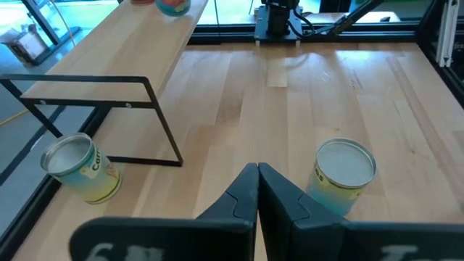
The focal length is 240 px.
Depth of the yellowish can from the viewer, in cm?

It's roughly 30.6 centimetres from the lens.

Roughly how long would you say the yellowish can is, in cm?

Somewhere around 11.3 centimetres.

